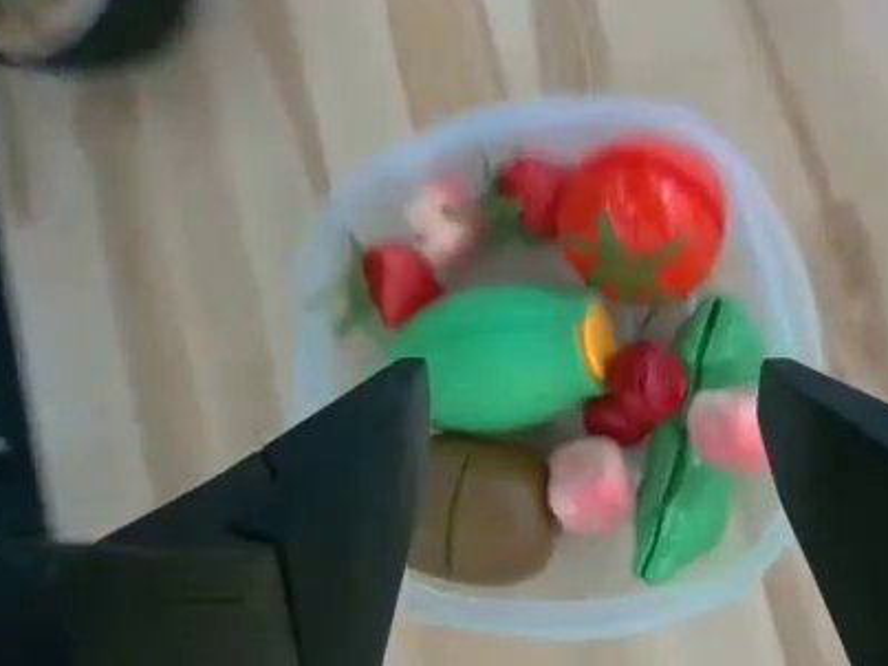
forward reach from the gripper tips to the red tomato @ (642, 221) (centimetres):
11.0
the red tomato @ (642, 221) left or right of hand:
right
